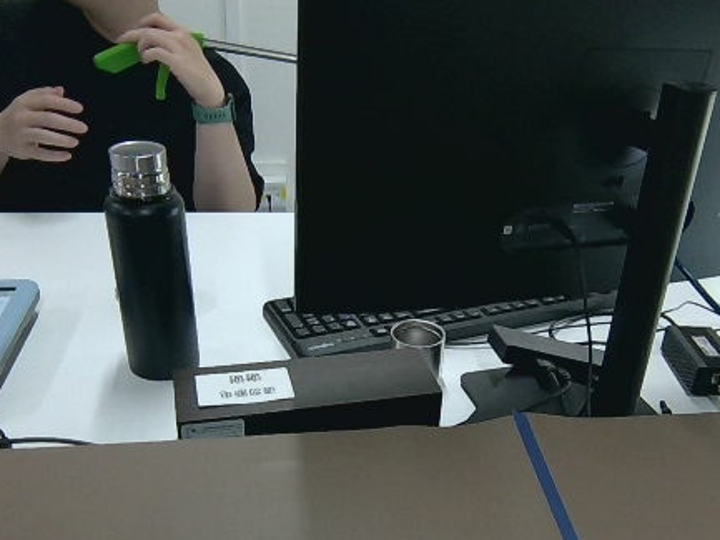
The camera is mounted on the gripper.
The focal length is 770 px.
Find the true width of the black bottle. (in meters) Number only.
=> 0.068
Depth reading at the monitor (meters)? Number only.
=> 0.600
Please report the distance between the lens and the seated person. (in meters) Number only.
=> 1.178
